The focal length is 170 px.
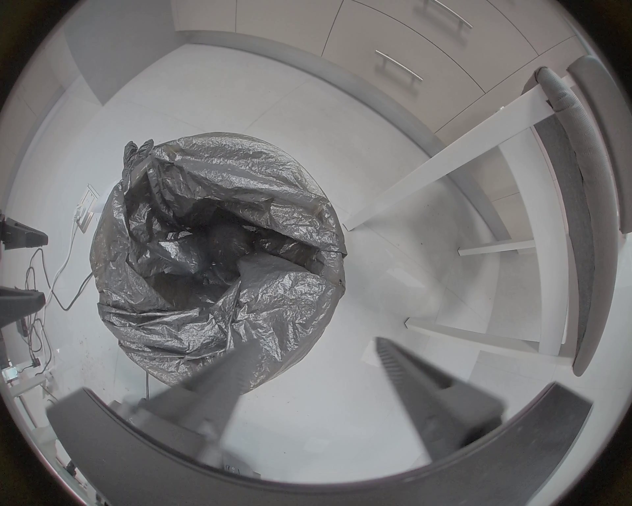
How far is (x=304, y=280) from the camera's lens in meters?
0.118

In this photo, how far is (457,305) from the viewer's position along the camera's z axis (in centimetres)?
52.0

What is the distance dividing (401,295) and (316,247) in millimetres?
422

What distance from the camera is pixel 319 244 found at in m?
0.126

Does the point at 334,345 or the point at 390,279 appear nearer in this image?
the point at 334,345

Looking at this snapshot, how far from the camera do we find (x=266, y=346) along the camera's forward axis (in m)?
0.097

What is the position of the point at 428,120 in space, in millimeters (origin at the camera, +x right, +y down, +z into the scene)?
(365, -430, 400)

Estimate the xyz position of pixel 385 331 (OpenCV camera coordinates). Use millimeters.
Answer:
(195, 216, 427)

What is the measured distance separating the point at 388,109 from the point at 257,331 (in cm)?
74.4

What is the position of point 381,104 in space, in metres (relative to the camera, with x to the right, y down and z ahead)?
(0.237, -0.536, 0.469)

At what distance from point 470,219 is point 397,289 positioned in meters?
0.543

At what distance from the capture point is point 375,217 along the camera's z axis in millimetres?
452

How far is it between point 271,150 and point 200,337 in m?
0.162

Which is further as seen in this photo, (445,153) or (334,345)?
(334,345)

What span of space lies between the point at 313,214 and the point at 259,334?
93mm

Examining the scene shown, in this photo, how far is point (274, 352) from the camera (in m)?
0.096

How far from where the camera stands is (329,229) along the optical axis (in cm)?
12.8

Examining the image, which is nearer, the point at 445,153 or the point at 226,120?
the point at 445,153

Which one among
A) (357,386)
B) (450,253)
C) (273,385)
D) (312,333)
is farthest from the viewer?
(450,253)

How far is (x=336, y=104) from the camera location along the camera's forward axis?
469mm

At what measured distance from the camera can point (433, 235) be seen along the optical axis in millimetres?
508

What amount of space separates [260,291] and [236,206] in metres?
0.077

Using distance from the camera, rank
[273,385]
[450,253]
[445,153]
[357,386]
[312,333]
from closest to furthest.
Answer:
[312,333] → [445,153] → [273,385] → [357,386] → [450,253]
